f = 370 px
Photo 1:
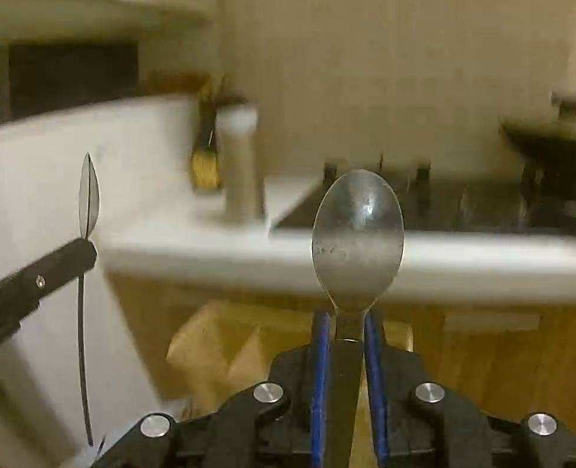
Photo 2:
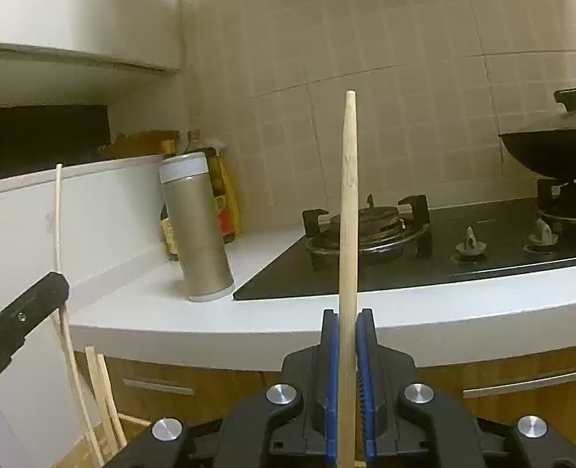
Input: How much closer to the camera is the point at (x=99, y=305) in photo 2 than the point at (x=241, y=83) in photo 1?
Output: 17.9 in
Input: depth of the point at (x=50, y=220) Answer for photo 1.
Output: 21.4 in
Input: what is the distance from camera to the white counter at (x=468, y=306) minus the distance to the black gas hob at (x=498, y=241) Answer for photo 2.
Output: -5.3 in
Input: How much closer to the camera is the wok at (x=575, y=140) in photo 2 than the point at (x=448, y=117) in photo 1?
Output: 19.0 in
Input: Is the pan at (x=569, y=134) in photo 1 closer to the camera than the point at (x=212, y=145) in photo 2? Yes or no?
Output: yes
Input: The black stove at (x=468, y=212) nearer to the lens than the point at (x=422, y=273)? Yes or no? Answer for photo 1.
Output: no
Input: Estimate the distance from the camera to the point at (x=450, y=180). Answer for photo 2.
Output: 31.6 in
